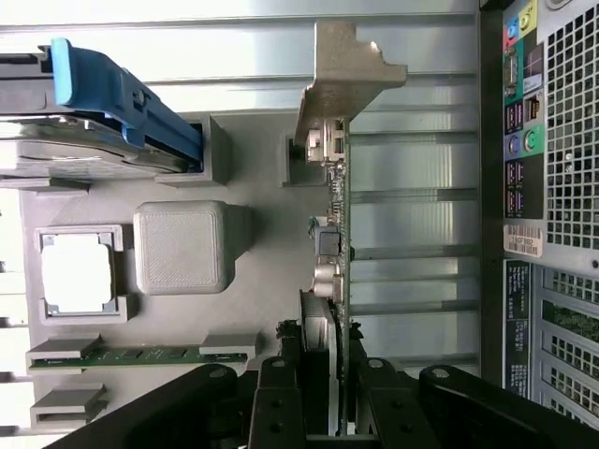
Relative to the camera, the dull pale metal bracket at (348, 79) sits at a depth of 9.4 cm.
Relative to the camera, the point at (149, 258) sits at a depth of 11.1 cm.
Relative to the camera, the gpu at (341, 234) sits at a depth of 13.7 cm.
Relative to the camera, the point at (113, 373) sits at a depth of 25.5 cm.
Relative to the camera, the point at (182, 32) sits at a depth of 24.8 cm.
